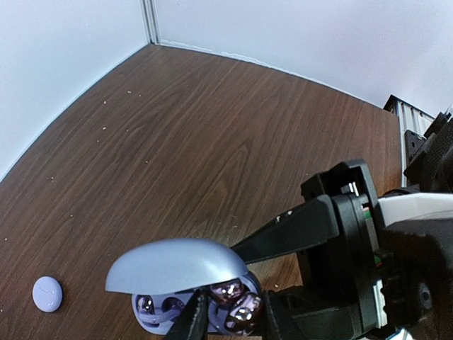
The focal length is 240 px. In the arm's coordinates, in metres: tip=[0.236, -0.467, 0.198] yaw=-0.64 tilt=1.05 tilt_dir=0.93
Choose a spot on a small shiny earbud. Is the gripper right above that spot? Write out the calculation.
Small shiny earbud: at (225, 293)
Going straight down, the gripper lands at: (235, 301)
Gap right in the picture ≈ -0.004 m
Gap up in the picture ≈ 0.002 m
Picture right, in the arm's axes = (cos(yaw), sin(yaw)) = (cos(-0.64), sin(-0.64)) = (0.802, -0.597)
Picture up, in the arm's axes = (-sin(yaw), cos(yaw)) = (0.597, 0.802)
Move = gap right * picture right + gap up * picture up = -0.004 * (0.802, -0.597) + 0.002 * (0.597, 0.802) = (-0.002, 0.004) m
New position = tip + move = (0.236, -0.467) + (-0.002, 0.004) = (0.234, -0.463) m
Distance to move = sqrt((-0.002)^2 + 0.004^2) = 0.004 m
Lined up (within 0.02 m)? 0.004 < 0.02, so yes
